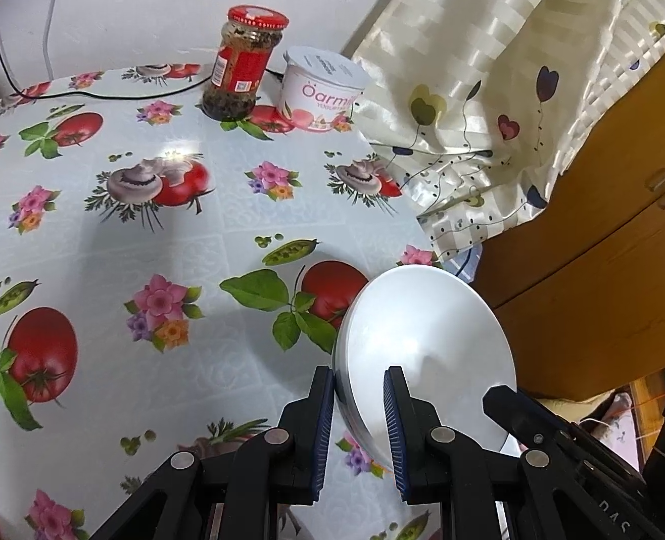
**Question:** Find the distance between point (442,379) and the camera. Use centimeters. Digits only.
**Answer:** 16.9

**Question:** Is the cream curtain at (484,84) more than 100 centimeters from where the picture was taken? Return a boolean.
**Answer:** false

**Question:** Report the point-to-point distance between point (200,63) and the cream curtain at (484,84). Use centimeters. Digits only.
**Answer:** 46.6

